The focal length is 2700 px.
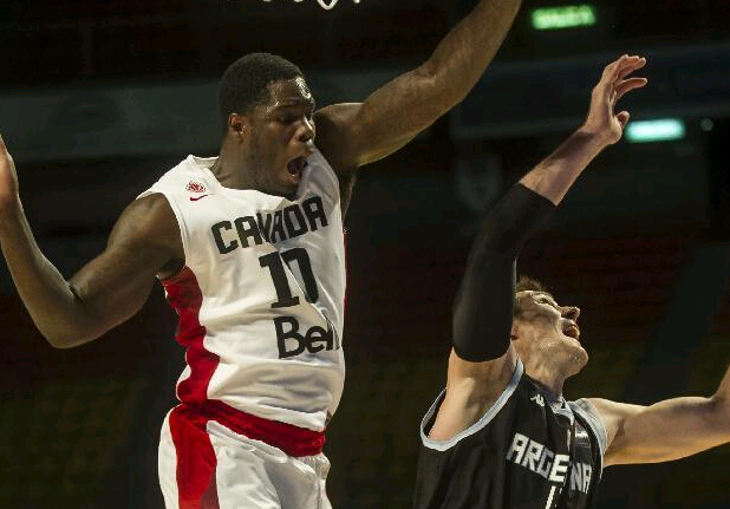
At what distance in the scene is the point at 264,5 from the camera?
1994 centimetres

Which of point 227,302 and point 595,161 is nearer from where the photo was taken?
point 227,302

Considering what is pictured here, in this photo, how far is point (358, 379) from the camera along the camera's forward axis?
58.4ft

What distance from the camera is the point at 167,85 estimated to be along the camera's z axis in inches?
765

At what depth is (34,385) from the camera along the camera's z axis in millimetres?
18488

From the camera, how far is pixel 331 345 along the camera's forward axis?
698cm

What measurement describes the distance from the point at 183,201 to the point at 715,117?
13.1 meters

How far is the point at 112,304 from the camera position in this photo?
6.80 metres

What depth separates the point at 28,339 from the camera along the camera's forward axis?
63.1 ft

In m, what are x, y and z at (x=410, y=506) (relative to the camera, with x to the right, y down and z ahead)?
(0.27, 1.48, 15.88)

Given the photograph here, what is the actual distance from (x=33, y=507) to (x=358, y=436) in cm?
206

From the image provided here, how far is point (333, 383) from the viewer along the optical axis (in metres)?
7.05

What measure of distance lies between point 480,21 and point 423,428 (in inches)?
44.4

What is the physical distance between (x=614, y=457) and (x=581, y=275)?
10.9 m

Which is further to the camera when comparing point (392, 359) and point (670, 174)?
point (670, 174)

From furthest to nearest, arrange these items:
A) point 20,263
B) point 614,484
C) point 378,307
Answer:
point 378,307 > point 614,484 > point 20,263

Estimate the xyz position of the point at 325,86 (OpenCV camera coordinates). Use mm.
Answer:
(-278, -1178, 18960)

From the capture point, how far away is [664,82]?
63.2 feet

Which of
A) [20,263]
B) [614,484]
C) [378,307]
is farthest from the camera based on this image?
[378,307]

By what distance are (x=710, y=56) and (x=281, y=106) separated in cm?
1233

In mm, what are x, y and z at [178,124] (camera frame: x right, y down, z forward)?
(-1339, -935, 19440)

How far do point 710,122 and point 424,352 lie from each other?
142 inches

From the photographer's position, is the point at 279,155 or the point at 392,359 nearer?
the point at 279,155
